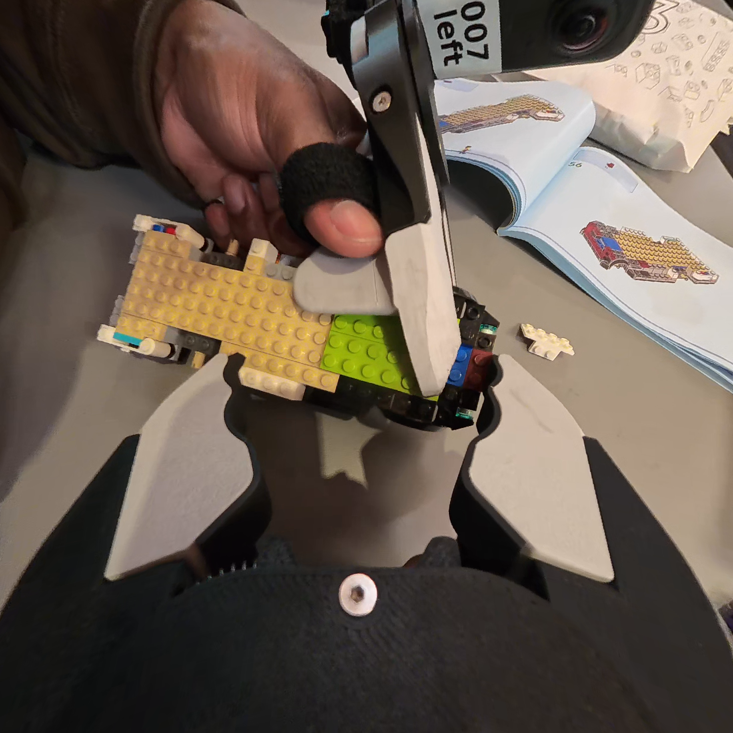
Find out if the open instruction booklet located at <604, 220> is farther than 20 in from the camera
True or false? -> false
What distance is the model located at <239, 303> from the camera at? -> ~5 in
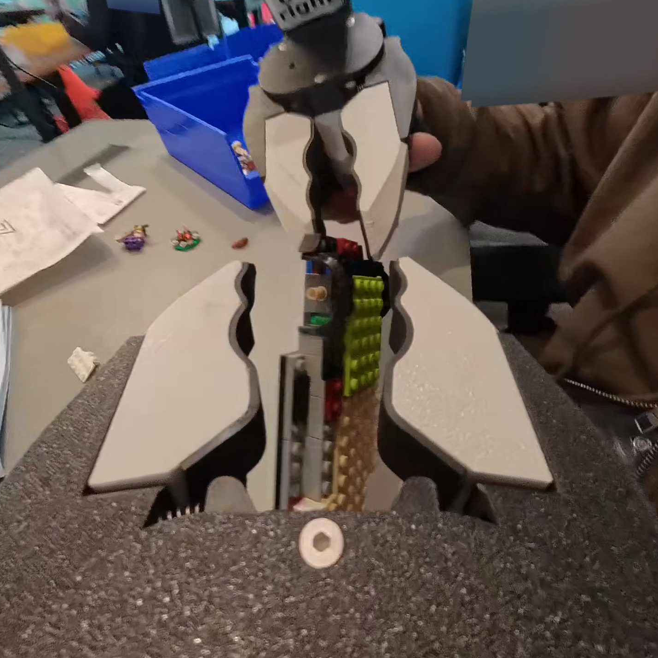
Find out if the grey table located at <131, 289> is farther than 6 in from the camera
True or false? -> true
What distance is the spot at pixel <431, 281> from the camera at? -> ~4 in
